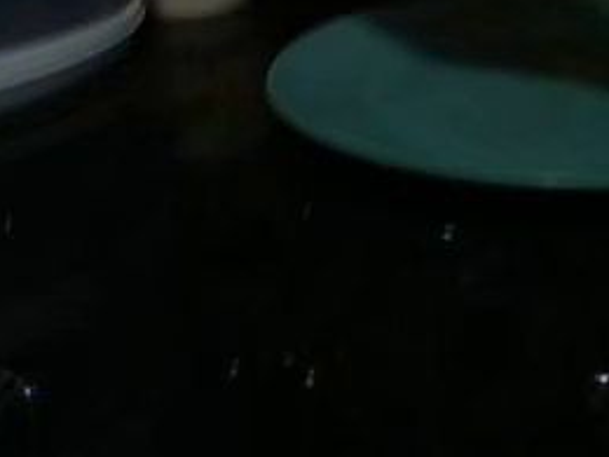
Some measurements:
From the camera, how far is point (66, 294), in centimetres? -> I'd estimate 28.2 centimetres.
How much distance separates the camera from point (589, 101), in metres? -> 0.370 metres.
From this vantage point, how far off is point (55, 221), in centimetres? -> Around 32.6 centimetres.
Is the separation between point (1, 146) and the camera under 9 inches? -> No
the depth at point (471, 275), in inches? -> 10.7 inches.
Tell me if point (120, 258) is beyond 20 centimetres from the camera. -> Yes
